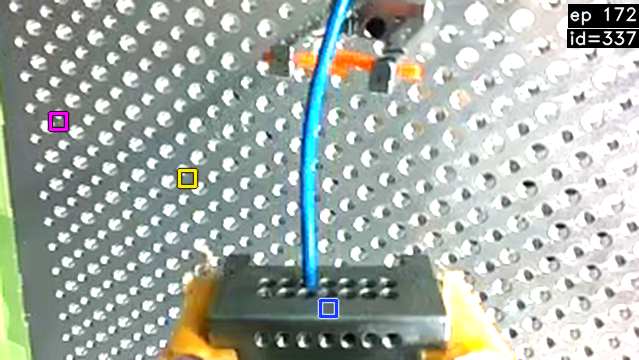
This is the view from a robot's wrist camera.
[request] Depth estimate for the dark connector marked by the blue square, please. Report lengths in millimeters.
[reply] Approximately 111 mm
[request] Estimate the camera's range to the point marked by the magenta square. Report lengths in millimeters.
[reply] Approximately 401 mm
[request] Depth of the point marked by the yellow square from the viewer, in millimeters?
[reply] Approximately 390 mm
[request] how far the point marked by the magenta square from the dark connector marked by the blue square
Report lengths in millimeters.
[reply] Approximately 336 mm
